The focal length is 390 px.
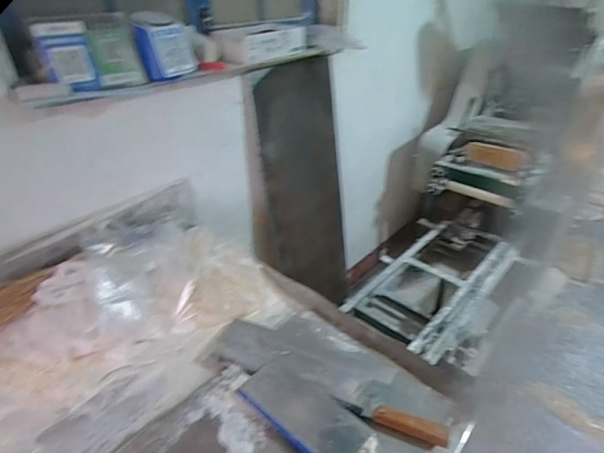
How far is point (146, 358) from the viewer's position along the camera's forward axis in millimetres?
766

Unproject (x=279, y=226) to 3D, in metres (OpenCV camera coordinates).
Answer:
(-0.077, 0.001, 1.334)

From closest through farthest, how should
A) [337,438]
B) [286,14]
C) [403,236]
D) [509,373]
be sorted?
[337,438]
[286,14]
[509,373]
[403,236]

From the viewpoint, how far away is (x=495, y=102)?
76.21 inches

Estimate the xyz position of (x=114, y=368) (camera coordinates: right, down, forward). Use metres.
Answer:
(-0.361, 0.274, 0.744)

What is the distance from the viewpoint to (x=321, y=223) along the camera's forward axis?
1508mm

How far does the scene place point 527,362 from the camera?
172.5cm

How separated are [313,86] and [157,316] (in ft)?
2.780

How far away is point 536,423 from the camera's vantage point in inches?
58.96

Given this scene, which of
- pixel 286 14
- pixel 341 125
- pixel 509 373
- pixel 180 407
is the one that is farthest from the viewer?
pixel 509 373

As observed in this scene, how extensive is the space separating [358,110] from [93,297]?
1.136 metres

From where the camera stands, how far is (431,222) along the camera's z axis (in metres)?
2.051

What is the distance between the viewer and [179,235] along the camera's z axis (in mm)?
923

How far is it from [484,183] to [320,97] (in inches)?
32.49

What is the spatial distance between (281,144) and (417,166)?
85.9cm

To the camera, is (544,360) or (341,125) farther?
(544,360)

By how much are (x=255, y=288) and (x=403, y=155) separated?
1200 mm

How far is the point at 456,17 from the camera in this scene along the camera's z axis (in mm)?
1896

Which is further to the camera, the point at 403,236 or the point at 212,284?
the point at 403,236

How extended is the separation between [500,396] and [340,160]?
115.5cm

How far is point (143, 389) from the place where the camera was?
70.9 cm

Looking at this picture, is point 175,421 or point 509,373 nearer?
point 175,421

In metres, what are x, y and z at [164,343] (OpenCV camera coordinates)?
(-0.282, 0.240, 0.793)
